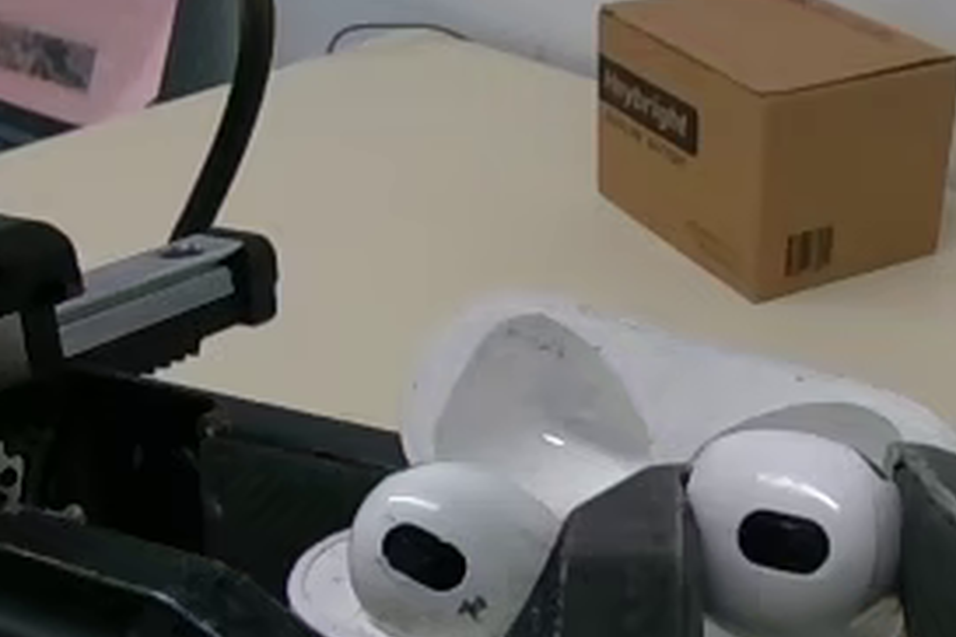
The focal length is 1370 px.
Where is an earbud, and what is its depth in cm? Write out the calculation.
Location: (446, 544)
Endpoints: (403, 635), (486, 470)
Size in the image = √((486 − 403)² + (635 − 470)²) = 185 px
Actual size ≈ 1.4 cm
Distance = focal length × actual size ÷ size in the image = 1370 × 1.4 ÷ 185 = 10.4 cm
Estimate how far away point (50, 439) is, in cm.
15.0
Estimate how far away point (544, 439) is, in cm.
11.1
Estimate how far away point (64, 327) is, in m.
0.149
